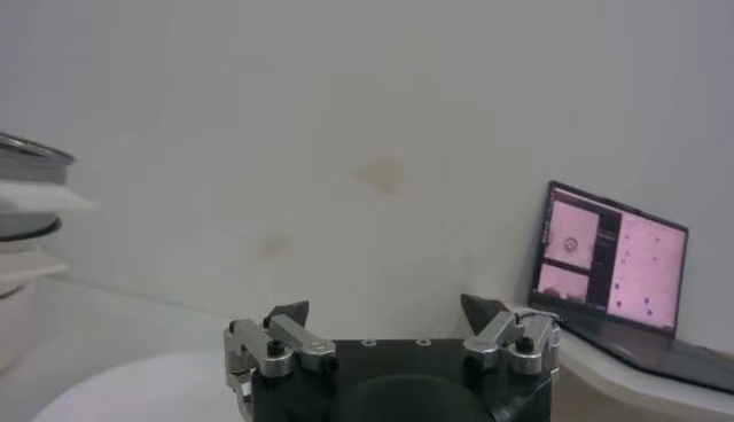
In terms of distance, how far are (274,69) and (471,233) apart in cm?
48.1

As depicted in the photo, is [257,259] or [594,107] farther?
[594,107]

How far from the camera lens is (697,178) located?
85.5cm

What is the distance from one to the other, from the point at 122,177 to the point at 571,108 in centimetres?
86.9

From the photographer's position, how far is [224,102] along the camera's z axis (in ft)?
2.17

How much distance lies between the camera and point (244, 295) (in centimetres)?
67.0

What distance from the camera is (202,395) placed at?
0.42 metres

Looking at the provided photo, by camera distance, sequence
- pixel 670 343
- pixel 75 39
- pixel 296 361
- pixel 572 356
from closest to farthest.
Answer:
pixel 296 361 < pixel 572 356 < pixel 75 39 < pixel 670 343

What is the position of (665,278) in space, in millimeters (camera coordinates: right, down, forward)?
(648, 131, 818)

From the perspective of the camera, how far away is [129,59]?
64.0 cm

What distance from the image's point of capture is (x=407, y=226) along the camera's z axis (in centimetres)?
72.3

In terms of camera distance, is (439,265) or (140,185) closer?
(140,185)

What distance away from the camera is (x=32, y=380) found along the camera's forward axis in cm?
37.5

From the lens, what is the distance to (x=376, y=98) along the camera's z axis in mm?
699

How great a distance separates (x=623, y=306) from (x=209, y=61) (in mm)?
938

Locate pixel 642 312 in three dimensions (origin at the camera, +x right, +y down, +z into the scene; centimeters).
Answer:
(57.6, 19.9, 78.8)

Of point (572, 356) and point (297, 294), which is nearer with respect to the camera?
point (572, 356)

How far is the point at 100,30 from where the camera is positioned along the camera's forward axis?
63.2 cm

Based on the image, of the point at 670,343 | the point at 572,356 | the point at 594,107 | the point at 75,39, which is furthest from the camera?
the point at 594,107

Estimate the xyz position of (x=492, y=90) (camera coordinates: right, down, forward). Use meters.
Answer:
(0.242, -0.253, 0.744)

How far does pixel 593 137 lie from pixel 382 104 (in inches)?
18.22

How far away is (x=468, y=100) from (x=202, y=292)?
608mm

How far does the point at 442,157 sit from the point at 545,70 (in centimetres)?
28.8
